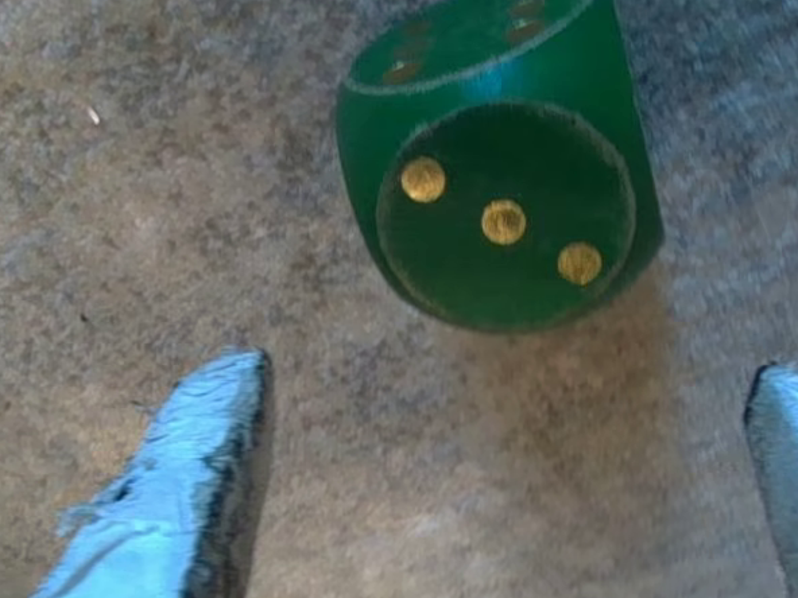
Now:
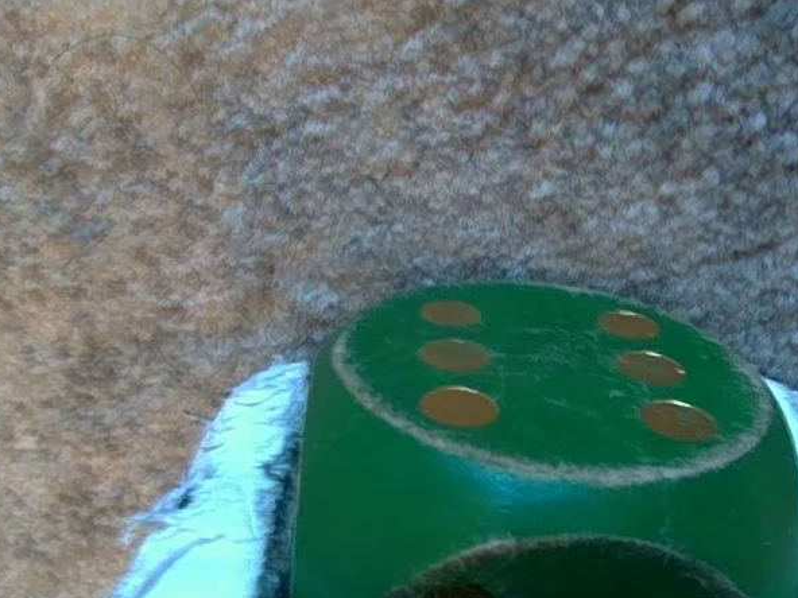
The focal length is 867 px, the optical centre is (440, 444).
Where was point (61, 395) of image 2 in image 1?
[277, 184]
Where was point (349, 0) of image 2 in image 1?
out of view
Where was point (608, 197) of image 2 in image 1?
out of view
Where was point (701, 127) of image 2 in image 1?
out of view
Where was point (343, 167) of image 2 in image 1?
out of view
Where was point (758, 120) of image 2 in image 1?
out of view
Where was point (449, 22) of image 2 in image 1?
out of view
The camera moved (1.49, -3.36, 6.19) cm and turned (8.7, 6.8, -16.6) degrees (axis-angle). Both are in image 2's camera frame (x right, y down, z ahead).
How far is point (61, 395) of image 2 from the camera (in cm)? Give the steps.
Match in image 1: (277, 184)
Lens distortion: small
Without the rotation = (277, 184) rotated by (-8.7, -6.8, 16.6) degrees = (239, 267)
Disparity in x = 239 - 61 = 178 px
Pixels from centre = 239 - 440 = -201 px
Depth = (focal length × move right - pixels from centre × move ahead) / disparity = (867 × 1.49 - (-201) × 6.19) / 178 = (1291.83 - (-1244.19)) / 178 = 2536.02 / 178 = 14.2 cm
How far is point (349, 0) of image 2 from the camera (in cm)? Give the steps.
Match in image 1: out of view, so can't triangulate
Estimated depth ≈ 10.1 cm
